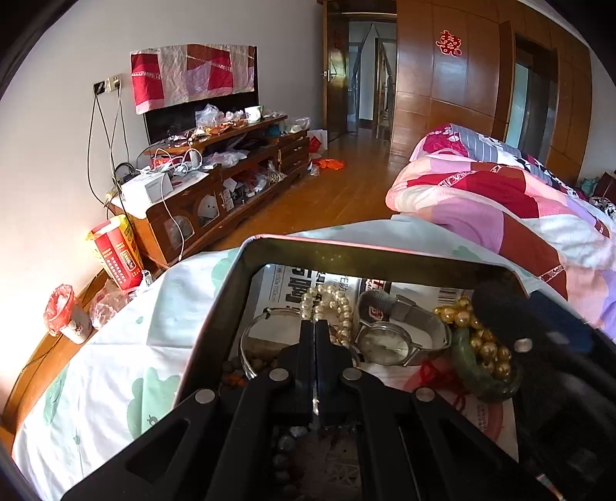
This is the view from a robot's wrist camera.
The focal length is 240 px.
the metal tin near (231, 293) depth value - 0.128 m
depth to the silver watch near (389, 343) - 0.121 m
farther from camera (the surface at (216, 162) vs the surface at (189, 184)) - the surface at (216, 162)
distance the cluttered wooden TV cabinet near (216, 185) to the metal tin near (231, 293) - 1.100 m
